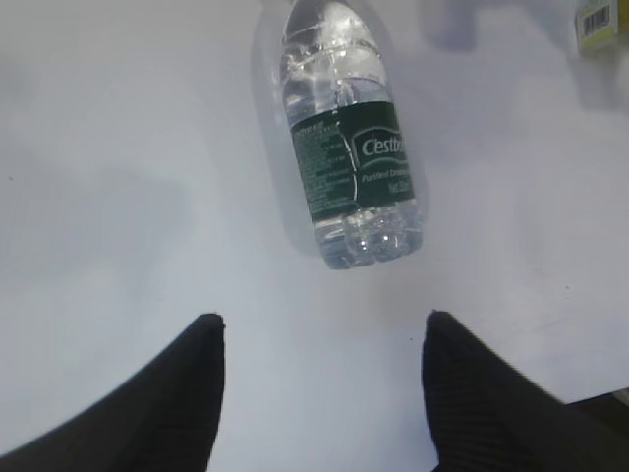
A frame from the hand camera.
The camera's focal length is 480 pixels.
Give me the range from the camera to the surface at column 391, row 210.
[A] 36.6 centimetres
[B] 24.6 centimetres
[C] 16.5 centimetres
B
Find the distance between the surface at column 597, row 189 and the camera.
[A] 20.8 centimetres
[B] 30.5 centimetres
B
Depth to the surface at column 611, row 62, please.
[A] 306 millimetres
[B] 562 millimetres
A
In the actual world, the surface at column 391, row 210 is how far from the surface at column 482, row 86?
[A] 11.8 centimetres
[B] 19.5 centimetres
A
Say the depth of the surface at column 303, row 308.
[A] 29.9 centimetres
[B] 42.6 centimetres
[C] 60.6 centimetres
A
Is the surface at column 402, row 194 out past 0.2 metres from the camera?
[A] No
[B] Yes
B
